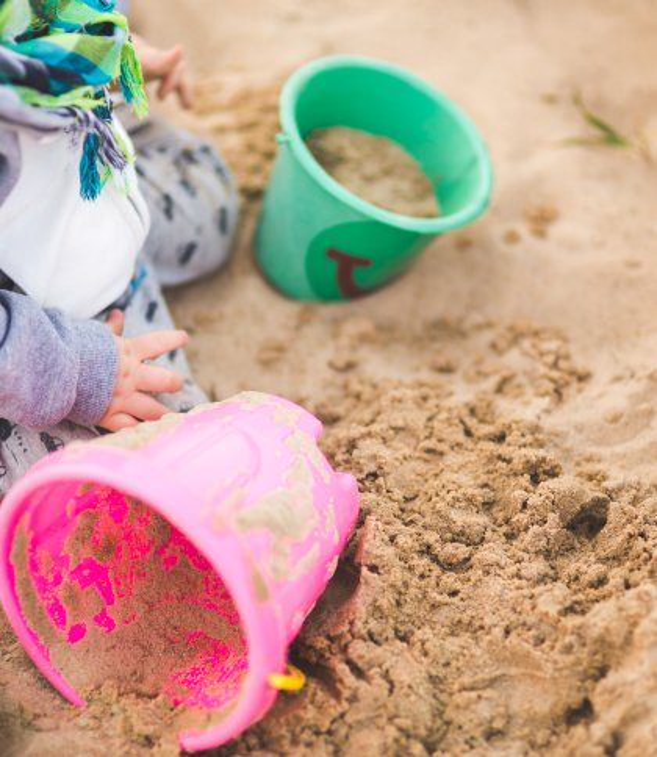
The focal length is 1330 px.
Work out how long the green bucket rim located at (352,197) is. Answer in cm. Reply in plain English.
I'd guess 16.4cm.
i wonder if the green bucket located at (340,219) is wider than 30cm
No
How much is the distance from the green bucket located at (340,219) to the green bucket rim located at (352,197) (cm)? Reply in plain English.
I'd say 2.8cm.
